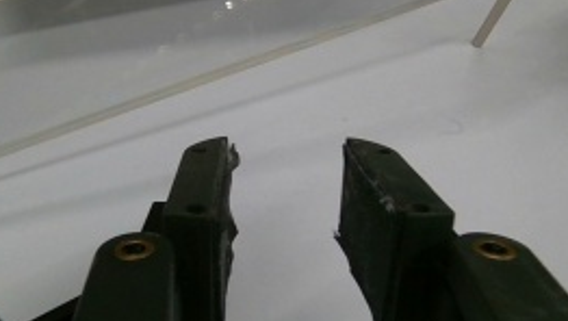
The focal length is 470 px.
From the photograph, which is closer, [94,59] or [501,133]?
[94,59]

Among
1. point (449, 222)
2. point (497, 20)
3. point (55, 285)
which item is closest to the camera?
point (449, 222)

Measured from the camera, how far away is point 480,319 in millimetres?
65

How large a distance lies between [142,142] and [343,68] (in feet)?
0.351

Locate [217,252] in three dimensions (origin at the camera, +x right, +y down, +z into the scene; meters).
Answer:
(-0.011, 0.015, 0.078)

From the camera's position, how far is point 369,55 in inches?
9.57

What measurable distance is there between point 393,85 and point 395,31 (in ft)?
0.153

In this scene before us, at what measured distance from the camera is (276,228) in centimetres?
16.4

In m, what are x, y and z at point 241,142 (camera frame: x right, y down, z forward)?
(-0.017, -0.007, 0.185)

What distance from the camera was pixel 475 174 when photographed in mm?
208

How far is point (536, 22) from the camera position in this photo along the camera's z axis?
0.312m

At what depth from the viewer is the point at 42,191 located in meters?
0.150

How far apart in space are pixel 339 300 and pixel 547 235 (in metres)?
0.100

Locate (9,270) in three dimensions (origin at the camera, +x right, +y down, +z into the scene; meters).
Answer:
(-0.081, 0.032, 0.132)

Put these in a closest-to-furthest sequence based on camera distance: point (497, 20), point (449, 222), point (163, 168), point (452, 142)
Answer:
1. point (449, 222)
2. point (163, 168)
3. point (452, 142)
4. point (497, 20)

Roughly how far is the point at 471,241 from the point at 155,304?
0.051 metres

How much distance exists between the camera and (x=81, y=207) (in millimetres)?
150

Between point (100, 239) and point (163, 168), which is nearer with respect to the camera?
point (100, 239)

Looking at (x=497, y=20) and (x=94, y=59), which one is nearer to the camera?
(x=94, y=59)

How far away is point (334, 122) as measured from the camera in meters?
0.206

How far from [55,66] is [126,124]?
4.2 cm

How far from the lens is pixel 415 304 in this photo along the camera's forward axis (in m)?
0.083

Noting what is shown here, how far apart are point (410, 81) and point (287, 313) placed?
5.52 inches
